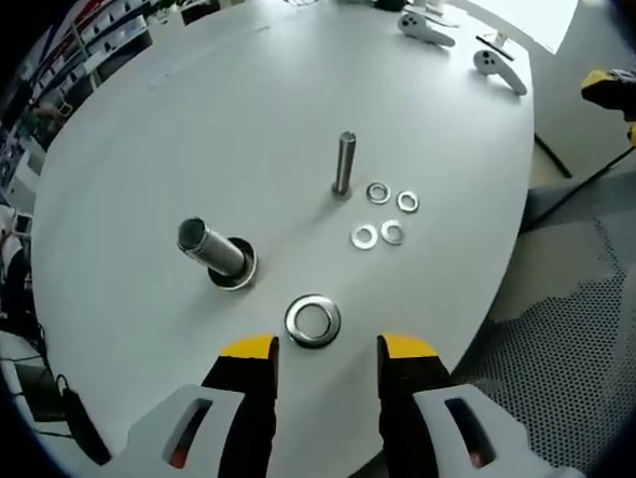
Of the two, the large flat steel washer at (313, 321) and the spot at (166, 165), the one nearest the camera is the large flat steel washer at (313, 321).
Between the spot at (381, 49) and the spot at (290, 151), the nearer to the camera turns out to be the spot at (290, 151).
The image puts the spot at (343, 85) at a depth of 23.2 centimeters.
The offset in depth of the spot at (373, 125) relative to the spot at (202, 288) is 5.1 centimeters.
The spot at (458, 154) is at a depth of 19.3 centimeters.
